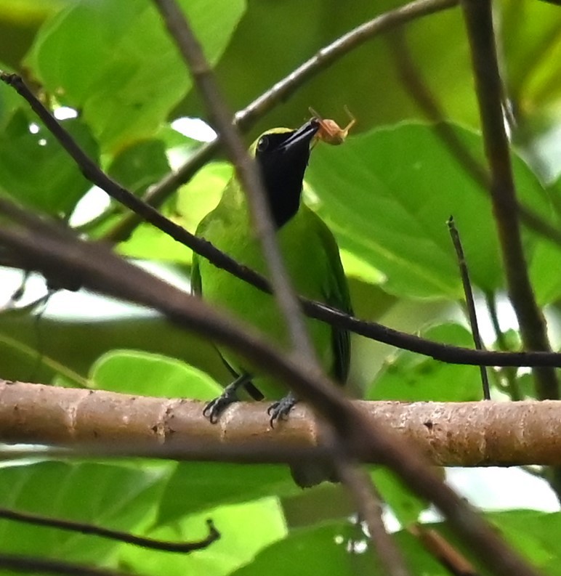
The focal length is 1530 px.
Does the green leaf at (x=413, y=208) measure less than 50 millimetres from side to side? Yes or no?

No

Does the bird measure less than 37 millimetres from side to side? Yes or no?

No

i need the depth for the green leaf at (x=413, y=208)
[millimetres] Roughly is fine. Answer in a sentence.

The green leaf at (x=413, y=208) lies at roughly 643 millimetres from the camera.

what depth is the bird at
[millimetres] Roughly is fine. Answer in a sentence.

Seen from the camera, the bird lies at a depth of 791 millimetres.

